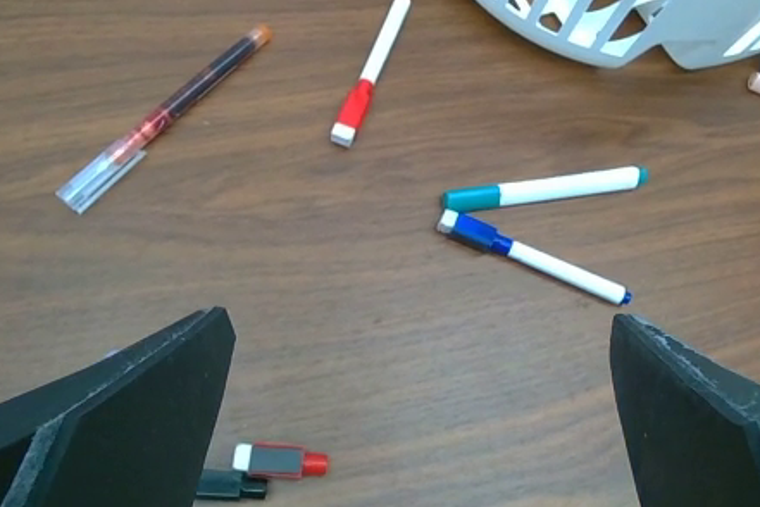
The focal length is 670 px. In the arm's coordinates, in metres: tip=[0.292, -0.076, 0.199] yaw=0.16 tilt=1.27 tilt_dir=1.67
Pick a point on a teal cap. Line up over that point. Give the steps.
Teal cap: at (485, 197)
Going straight down, the gripper lands at: (361, 428)
Gap right in the image ≈ 0.060 m
Gap up in the image ≈ 0.120 m
Image right, in the arm's axes = (cos(yaw), sin(yaw)) = (cos(0.16), sin(0.16)) = (0.987, 0.159)
Image up, in the arm's axes = (-sin(yaw), cos(yaw)) = (-0.159, 0.987)
Move = gap right · image right + gap up · image up = 0.060 · (0.987, 0.159) + 0.120 · (-0.159, 0.987) = (0.040, 0.128) m
New position = tip + move = (0.292, -0.076) + (0.040, 0.128) = (0.332, 0.052) m
Distance to move = √(0.040² + 0.128²) = 0.134 m
Lined up before the move (within 0.02 m)? 0.134 ≥ 0.02, so no
